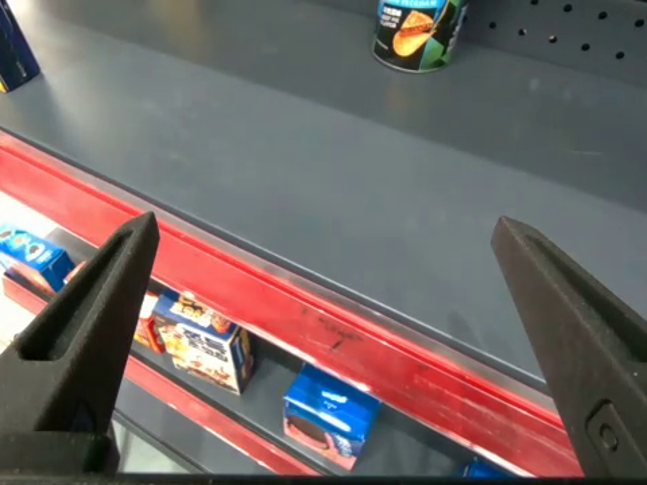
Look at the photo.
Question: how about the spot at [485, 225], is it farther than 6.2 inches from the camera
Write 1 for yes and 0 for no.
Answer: 1

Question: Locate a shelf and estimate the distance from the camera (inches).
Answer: [314, 317], 10.5 inches

